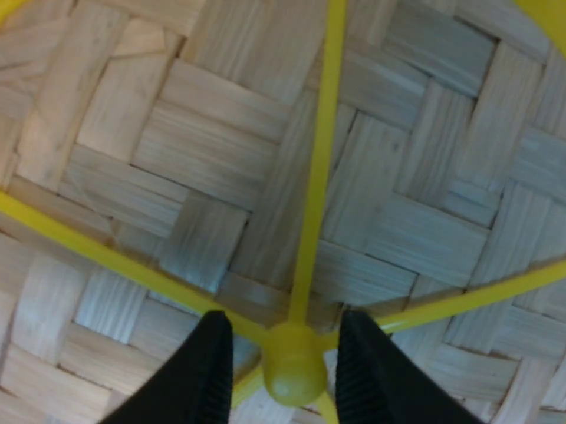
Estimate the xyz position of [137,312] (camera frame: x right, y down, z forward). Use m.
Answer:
(-0.033, 0.023, 0.122)

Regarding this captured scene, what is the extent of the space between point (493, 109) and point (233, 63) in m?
0.062

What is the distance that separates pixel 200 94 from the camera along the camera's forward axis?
0.383 ft

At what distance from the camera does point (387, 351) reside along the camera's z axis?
9.5cm

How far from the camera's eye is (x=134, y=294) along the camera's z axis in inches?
4.75

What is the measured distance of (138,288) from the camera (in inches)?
4.74

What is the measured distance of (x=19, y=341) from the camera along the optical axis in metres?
0.126

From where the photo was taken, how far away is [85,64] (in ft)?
0.382

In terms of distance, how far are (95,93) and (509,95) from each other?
0.096 metres

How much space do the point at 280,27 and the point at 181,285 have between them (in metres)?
0.061

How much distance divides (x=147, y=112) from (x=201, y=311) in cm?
4.6

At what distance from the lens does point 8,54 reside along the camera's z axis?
11.7cm

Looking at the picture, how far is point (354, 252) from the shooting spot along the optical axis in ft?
0.402

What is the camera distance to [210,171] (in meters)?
0.117

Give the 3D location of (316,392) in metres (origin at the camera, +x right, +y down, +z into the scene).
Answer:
(0.007, 0.039, 0.114)

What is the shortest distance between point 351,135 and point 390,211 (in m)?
0.020

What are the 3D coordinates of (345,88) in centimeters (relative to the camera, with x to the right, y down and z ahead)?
(1.4, -2.8, 12.0)

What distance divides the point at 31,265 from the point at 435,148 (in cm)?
9.7
